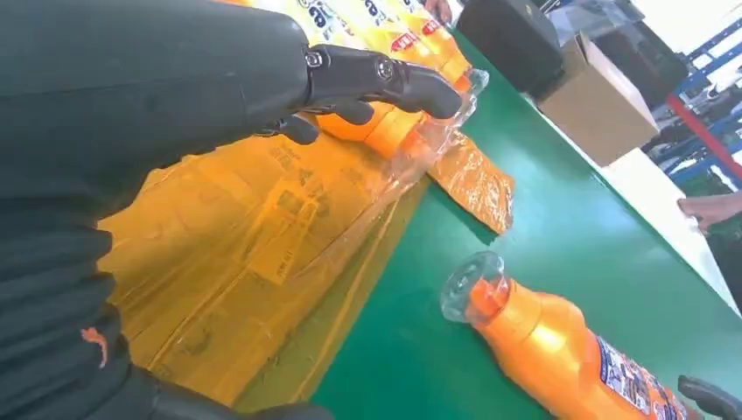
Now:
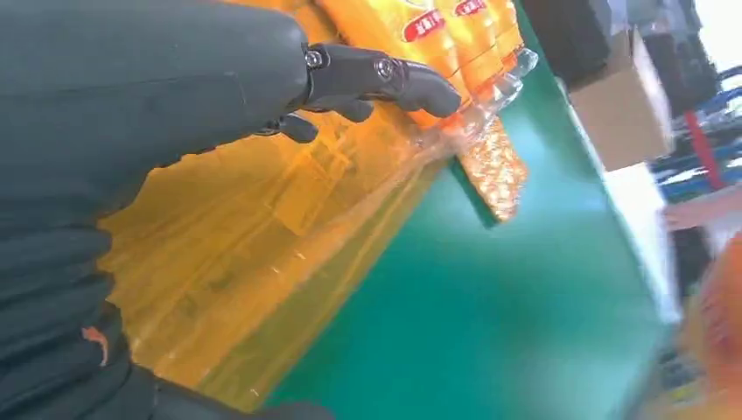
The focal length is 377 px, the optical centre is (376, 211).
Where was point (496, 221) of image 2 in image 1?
[493, 235]
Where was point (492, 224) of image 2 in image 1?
[489, 239]
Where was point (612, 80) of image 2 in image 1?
[576, 84]
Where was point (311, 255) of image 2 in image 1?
[296, 300]
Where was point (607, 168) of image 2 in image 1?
[600, 164]
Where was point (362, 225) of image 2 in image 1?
[346, 263]
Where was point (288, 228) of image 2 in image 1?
[265, 278]
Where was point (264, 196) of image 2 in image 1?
[234, 251]
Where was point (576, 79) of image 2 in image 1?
[540, 91]
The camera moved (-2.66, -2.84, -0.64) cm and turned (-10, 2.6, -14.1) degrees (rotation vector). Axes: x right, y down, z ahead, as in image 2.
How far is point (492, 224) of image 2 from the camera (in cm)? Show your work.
In image 1: (489, 239)
Lens distortion: small
Corrected for the turn = (489, 239) rotated by (10, -2.6, 14.1) degrees = (468, 198)
Disparity in y = 198 - 224 = -26 px
Pixels from centre = 198 - 211 = -13 px
Depth = (focal length · move down - pixels from centre · move ahead) / disparity = (377 · (-2.84) - (-13) · (-0.64)) / (-26) = (-1070.68 - 8.32) / (-26) = -1079 / (-26) = 41.5 cm
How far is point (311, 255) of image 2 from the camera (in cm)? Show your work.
In image 1: (296, 300)
Lens distortion: small
Corrected for the turn = (296, 300) rotated by (10, -2.6, 14.1) degrees = (269, 210)
Disparity in y = 210 - 255 = -45 px
Pixels from centre = 210 - 211 = -1 px
Depth = (focal length · move down - pixels from centre · move ahead) / disparity = (377 · (-2.84) - (-1) · (-0.64)) / (-45) = (-1070.68 - 0.64) / (-45) = -1071.32 / (-45) = 23.8 cm
